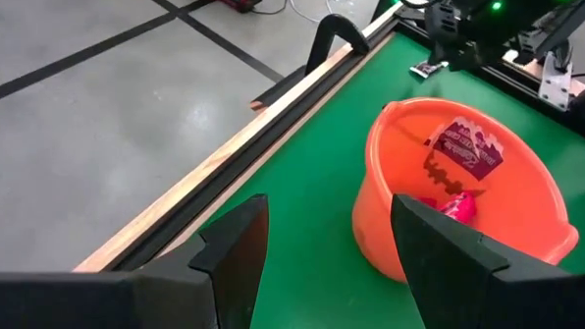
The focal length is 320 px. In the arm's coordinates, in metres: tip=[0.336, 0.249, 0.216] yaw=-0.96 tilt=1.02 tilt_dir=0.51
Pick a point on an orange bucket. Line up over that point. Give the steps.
Orange bucket: pixel (376, 223)
Where the gripper would land: (276, 328)
Gap right in the image ≈ 0.068 m
Gap up in the image ≈ 0.062 m
Image right, in the arm's axes = (cos(yaw), sin(yaw)) = (cos(-0.96), sin(-0.96)) = (0.574, -0.819)
Image up, in the arm's axes = (-sin(yaw), cos(yaw)) = (0.819, 0.574)
Move = gap right · image right + gap up · image up = 0.068 · (0.574, -0.819) + 0.062 · (0.819, 0.574) = (0.090, -0.020) m
Goal = tip + move = (0.336, 0.249) + (0.090, -0.020) = (0.426, 0.229) m
Length of the move = √(0.090² + (-0.020)²) = 0.092 m
Lined up already (within 0.02 m)? 0.092 ≥ 0.02, so no
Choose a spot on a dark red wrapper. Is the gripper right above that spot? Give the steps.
Dark red wrapper: pixel (468, 149)
Where the gripper would land: (276, 328)
Gap right in the image ≈ 0.175 m
Gap up in the image ≈ 0.146 m
Image right, in the arm's axes = (cos(yaw), sin(yaw)) = (cos(-0.96), sin(-0.96)) = (0.574, -0.819)
Image up, in the arm's axes = (-sin(yaw), cos(yaw)) = (0.819, 0.574)
Move = gap right · image right + gap up · image up = 0.175 · (0.574, -0.819) + 0.146 · (0.819, 0.574) = (0.220, -0.060) m
Goal = tip + move = (0.336, 0.249) + (0.220, -0.060) = (0.556, 0.189) m
Length of the move = √(0.220² + (-0.060)²) = 0.228 m
Lined up (within 0.02 m)? 0.228 ≥ 0.02, so no
